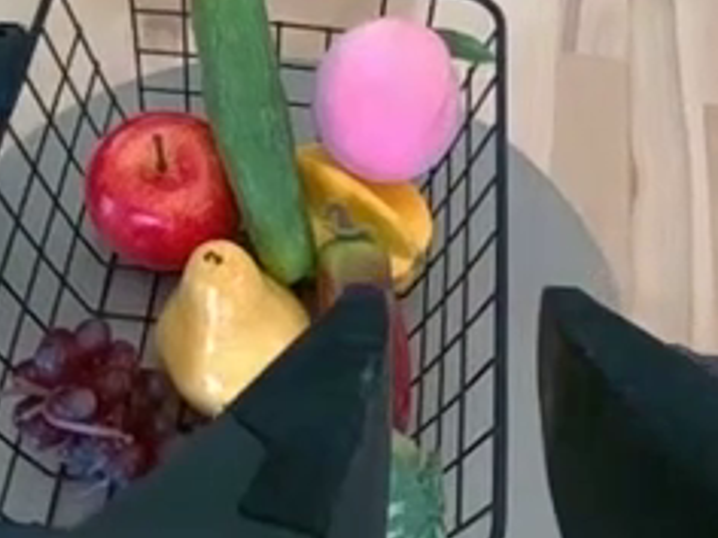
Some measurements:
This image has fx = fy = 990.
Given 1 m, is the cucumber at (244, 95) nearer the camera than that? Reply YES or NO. YES
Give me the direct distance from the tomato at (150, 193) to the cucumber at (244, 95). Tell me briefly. Just about 0.068 m.
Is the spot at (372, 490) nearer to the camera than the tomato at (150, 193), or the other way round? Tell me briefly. The spot at (372, 490), by the look of it.
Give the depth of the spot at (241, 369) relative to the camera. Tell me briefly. Close to 0.450 m.
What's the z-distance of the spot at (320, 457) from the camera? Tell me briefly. Maybe 0.071 m.
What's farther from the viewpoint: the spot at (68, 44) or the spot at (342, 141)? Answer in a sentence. The spot at (68, 44), it's more distant.
